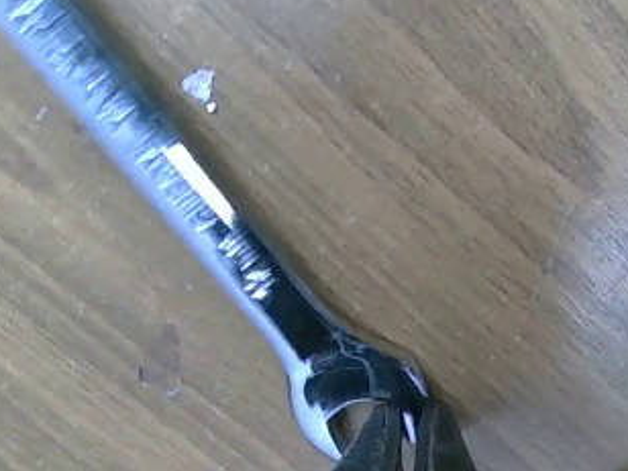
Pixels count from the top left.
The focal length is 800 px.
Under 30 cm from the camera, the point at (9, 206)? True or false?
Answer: True.
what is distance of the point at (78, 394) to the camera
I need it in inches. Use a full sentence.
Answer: From where the picture was taken, the point at (78, 394) is about 6 in away.
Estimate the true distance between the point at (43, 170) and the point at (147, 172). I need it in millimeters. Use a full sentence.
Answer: Going straight from the point at (43, 170) to the point at (147, 172) covers 18 mm.
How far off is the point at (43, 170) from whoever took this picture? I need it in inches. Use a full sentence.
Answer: Measured from the camera, the point at (43, 170) is 6 in away.
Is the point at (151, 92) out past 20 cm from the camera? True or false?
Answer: False.
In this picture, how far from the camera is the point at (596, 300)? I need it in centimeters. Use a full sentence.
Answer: The point at (596, 300) lies at roughly 13 cm from the camera.
